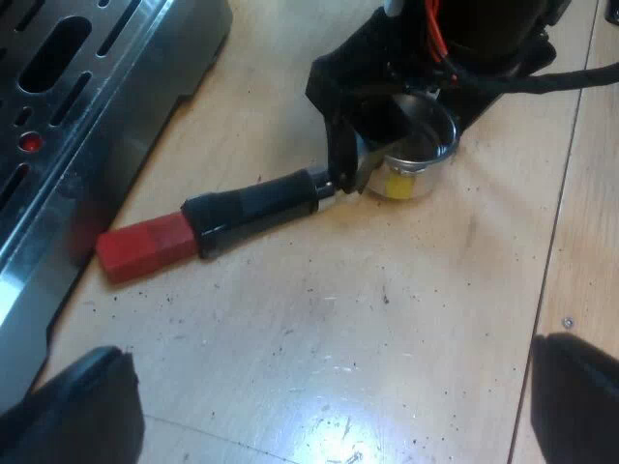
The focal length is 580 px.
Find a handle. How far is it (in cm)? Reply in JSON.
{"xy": [224, 217], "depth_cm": 30.4}
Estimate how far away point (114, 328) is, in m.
0.301
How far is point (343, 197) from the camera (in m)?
0.348
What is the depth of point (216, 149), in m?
0.356
